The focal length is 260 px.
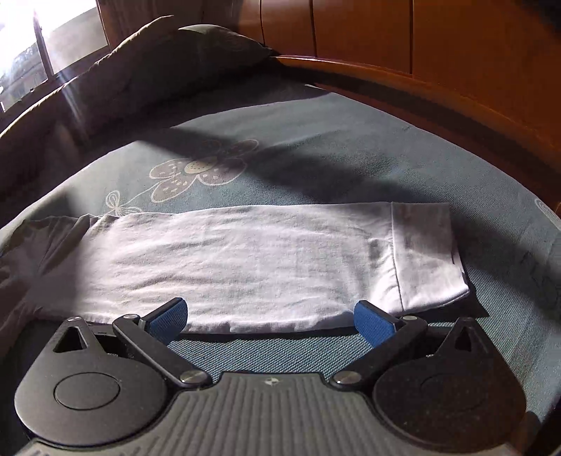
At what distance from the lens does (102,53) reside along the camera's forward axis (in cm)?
147.4

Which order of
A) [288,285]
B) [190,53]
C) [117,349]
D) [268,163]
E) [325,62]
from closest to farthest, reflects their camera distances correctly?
[117,349] < [288,285] < [268,163] < [325,62] < [190,53]

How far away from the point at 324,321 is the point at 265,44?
0.779 meters

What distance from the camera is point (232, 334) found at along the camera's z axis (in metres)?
0.161

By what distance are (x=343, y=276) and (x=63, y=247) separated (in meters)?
0.322

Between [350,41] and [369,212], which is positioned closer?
[369,212]

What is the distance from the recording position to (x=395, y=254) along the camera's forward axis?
0.552 feet

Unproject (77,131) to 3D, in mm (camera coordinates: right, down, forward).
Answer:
(-623, -355, 620)

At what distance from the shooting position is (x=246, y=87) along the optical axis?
0.572 metres

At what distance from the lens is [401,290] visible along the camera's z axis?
15.0cm

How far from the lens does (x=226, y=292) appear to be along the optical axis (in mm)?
183

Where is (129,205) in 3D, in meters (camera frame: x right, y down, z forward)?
(-0.181, -0.046, 0.299)

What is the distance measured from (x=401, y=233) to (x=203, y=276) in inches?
6.03

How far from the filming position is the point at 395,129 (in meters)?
0.311

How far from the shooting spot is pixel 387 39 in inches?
11.42

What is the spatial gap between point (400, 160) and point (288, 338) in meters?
0.224

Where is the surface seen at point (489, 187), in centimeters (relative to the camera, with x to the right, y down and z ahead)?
(23.3, -5.7, 20.3)

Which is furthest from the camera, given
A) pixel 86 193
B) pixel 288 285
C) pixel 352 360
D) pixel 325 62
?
pixel 325 62

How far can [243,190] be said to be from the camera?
262mm

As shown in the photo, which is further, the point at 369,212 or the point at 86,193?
the point at 86,193

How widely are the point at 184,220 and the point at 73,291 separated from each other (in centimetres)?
14.2

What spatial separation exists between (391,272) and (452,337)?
100mm

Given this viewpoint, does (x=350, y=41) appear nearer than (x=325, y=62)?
Yes
